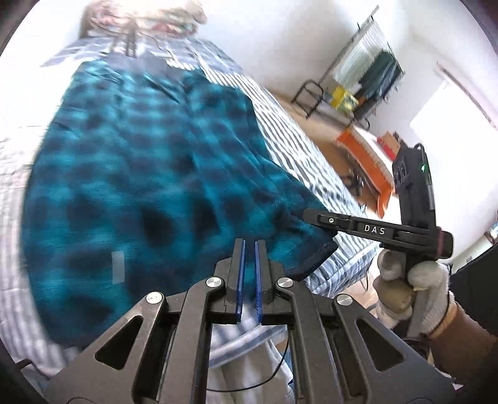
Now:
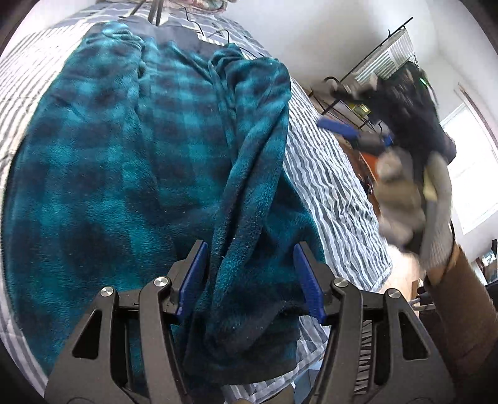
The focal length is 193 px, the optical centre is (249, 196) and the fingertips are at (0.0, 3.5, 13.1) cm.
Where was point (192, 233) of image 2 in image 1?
[155, 205]
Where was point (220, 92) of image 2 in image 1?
[184, 107]
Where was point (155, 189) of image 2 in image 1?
[128, 176]
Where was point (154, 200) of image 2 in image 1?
[126, 182]
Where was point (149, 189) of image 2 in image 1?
[123, 176]
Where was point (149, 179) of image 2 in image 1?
[124, 170]
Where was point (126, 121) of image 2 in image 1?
[108, 135]
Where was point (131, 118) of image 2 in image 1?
[112, 133]
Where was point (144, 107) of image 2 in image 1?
[121, 126]
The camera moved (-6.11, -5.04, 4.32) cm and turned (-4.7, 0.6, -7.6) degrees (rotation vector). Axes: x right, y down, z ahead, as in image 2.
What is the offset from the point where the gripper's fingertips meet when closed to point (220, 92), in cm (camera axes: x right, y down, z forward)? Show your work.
Same point in image 1: (184, 107)
Lens distortion: too large to triangulate
Depth by eye ≈ 27.9 cm
Right of the camera ≈ -4.7 cm
Down from the camera ≈ -17.0 cm
Offset = (right, down, depth) - fingertips = (-4.7, -17.0, 27.9) - (0.0, 3.5, 13.1) = (-4.7, -20.5, 14.8) cm
If I closed now, would that point be between the fingertips? no
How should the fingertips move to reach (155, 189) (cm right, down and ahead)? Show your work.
Same point in image 1: (128, 176)
Lens distortion: too large to triangulate
Depth by eye ≈ 12.5 cm
Right of the camera ≈ -6.7 cm
Down from the camera ≈ -0.5 cm
Offset = (right, down, depth) - fingertips = (-6.7, -0.5, 12.5) - (0.0, 3.5, 13.1) = (-6.7, -4.0, -0.6) cm
If I closed now, would that point be between the fingertips? no
